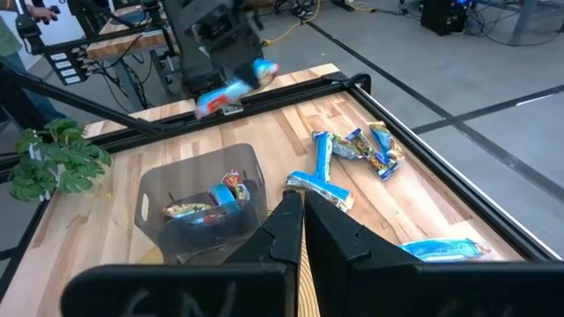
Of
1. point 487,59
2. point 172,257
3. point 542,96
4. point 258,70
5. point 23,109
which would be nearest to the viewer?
point 258,70

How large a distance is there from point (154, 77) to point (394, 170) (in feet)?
8.79

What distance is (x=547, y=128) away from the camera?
1.79 m

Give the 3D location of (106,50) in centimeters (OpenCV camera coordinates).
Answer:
(-89.2, -54.4, 146.1)

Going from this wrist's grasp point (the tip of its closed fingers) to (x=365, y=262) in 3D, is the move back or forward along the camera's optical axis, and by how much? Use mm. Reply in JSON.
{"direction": "back", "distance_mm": 51}

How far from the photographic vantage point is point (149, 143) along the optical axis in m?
0.71

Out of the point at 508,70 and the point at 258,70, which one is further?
the point at 508,70

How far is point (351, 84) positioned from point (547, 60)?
274.6cm

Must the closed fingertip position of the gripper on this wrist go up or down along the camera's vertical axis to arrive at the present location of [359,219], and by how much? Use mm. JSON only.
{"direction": "down", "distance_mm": 82}

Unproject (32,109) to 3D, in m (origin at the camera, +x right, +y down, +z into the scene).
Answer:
(-0.511, -0.097, 0.586)

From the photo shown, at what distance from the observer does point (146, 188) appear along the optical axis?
1.589 ft

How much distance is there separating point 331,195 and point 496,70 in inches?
106.96

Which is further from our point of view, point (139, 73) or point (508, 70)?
point (508, 70)

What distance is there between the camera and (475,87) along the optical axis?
7.403 feet

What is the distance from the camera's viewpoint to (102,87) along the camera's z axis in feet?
6.54

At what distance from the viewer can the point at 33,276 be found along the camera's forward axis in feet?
1.49

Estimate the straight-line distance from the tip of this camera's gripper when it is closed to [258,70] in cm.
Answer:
29.4

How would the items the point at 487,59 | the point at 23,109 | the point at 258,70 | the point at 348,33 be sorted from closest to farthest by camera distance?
the point at 258,70
the point at 23,109
the point at 487,59
the point at 348,33

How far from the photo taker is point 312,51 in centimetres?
329.1

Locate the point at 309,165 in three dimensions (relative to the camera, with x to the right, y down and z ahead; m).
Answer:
(0.059, 0.018, 0.567)

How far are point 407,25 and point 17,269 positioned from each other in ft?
13.28

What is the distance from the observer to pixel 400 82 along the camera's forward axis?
2.48 metres

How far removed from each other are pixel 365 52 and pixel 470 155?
5.775 ft

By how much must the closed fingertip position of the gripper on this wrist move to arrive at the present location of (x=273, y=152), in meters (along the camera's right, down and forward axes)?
(-0.024, -0.027, 0.505)

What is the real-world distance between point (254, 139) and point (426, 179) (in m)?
0.36

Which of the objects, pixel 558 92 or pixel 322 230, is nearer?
pixel 322 230

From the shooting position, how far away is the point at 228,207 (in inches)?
16.10
